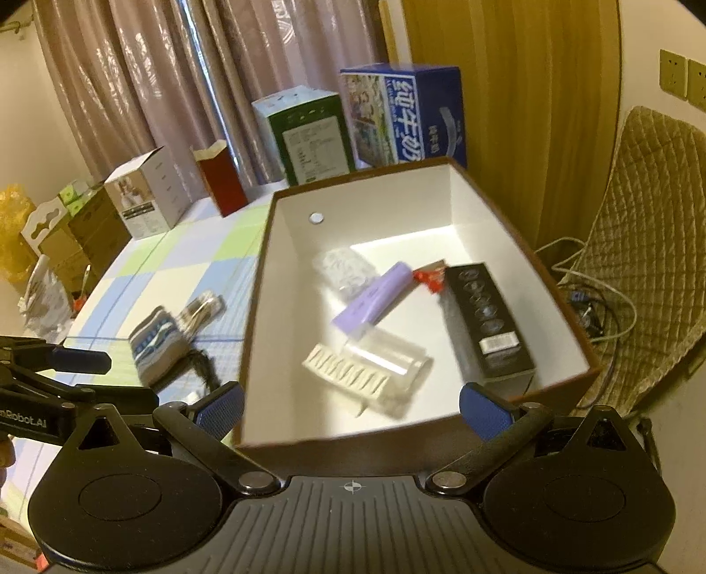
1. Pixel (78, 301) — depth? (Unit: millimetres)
Approximately 1002 mm.
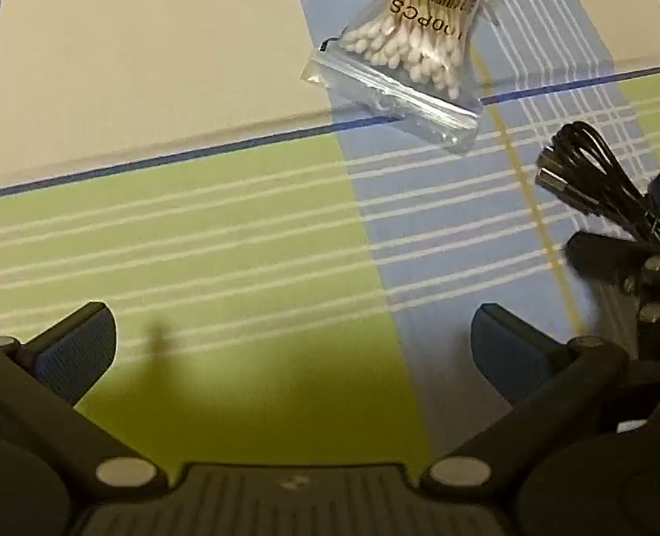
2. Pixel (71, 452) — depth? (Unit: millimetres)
Approximately 67 mm.
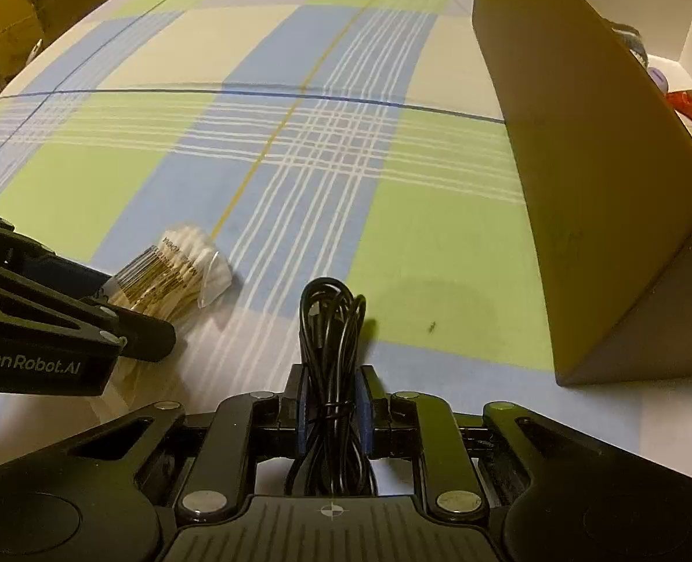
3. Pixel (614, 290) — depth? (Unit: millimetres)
Approximately 120 mm.
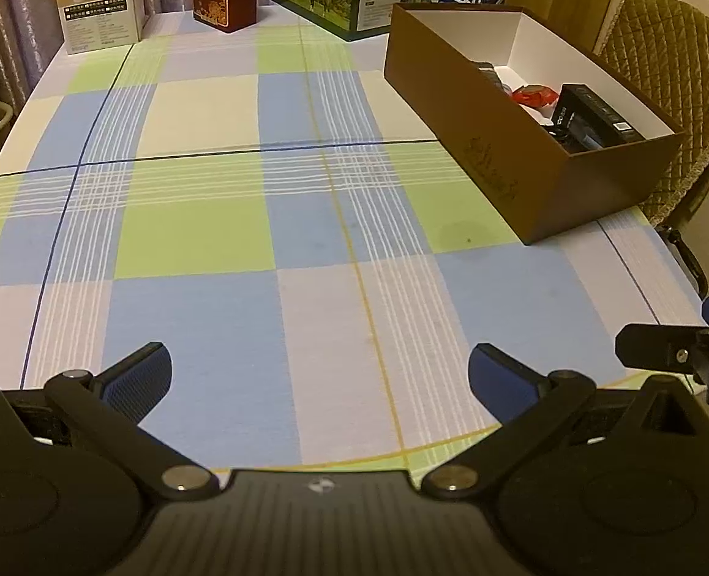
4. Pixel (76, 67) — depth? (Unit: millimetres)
Approximately 564 mm.
